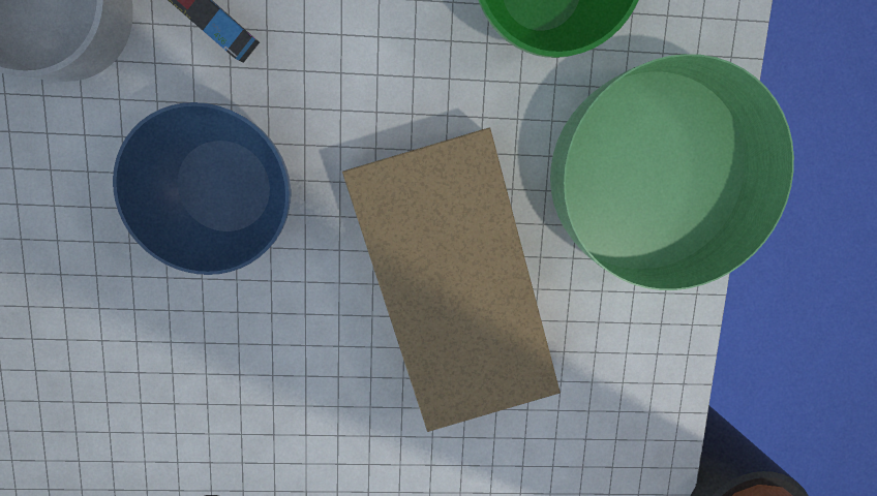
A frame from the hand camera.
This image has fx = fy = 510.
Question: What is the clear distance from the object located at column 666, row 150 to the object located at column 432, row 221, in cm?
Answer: 3.0

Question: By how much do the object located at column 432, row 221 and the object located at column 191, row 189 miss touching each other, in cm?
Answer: 3.1

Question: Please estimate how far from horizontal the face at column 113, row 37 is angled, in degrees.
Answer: 87

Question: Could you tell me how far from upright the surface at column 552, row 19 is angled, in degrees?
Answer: 90

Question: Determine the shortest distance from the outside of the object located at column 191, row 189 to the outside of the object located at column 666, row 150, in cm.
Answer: 16.2

